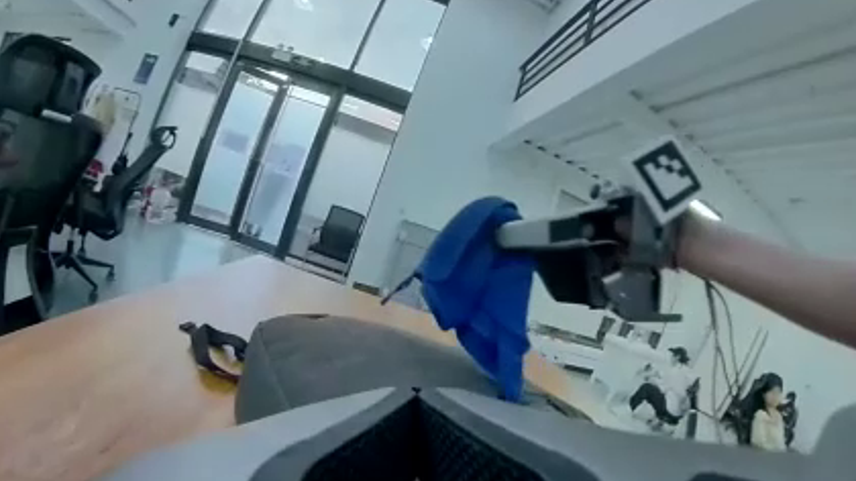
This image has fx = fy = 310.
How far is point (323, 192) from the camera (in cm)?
406.2
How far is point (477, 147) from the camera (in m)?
3.941
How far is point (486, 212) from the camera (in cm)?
27.3
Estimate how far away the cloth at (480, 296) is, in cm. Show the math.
Actual size ≈ 9.8 cm
Edges: (422, 290), (528, 301)
Size in the image = √((528 - 422)² + (301 - 290)²) = 107 px
Depth = focal length · actual size / size in the image = 310 · 9.8 / 107 = 28.4 cm
